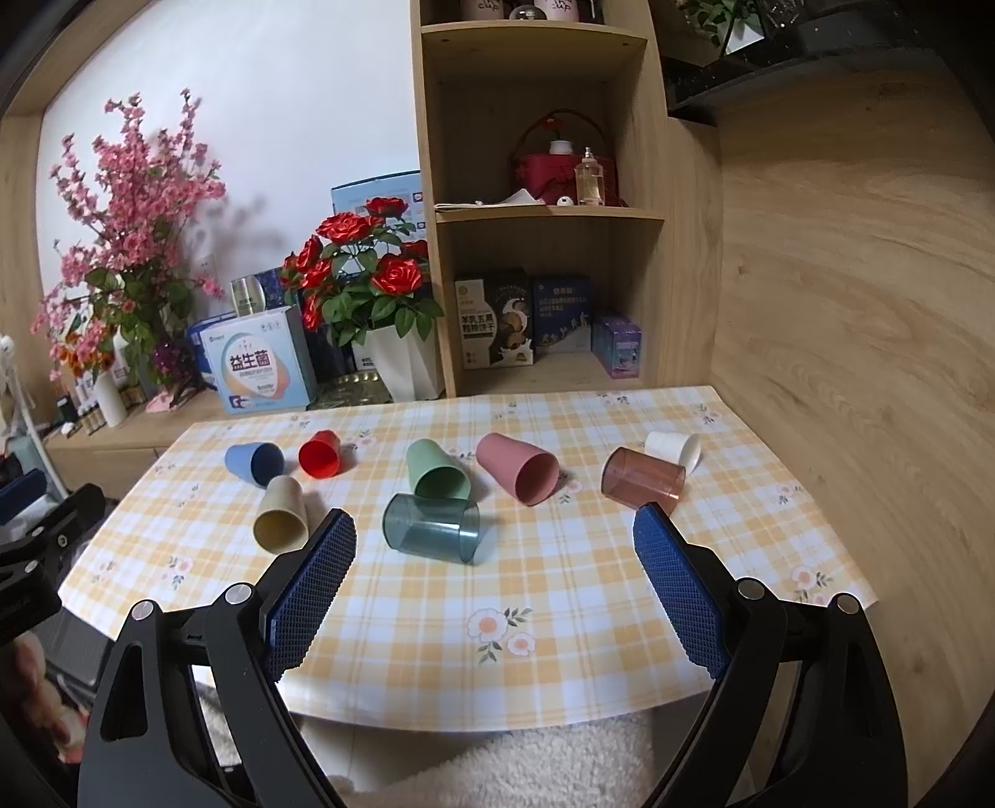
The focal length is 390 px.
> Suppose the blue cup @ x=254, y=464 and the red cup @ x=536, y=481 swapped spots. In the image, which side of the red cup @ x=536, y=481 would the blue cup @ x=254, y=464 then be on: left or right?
right
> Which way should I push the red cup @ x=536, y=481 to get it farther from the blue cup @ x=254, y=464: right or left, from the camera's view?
right
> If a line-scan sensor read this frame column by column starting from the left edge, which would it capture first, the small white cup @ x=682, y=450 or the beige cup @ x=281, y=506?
the beige cup
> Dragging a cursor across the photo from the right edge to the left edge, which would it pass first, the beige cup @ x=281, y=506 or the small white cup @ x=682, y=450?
the small white cup
